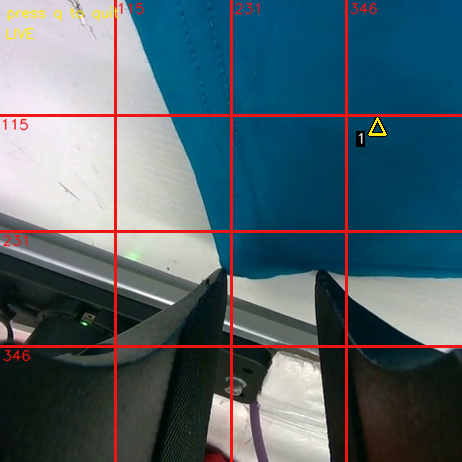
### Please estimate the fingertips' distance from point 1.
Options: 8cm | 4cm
8cm

